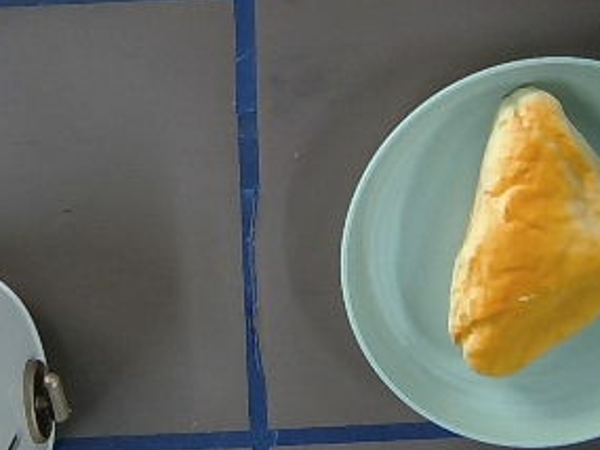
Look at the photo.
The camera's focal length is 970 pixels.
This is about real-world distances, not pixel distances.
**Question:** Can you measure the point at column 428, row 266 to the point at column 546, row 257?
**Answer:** 66 millimeters

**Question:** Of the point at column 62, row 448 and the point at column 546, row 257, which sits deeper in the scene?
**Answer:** The point at column 62, row 448

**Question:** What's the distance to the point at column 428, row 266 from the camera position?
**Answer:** 501 millimeters

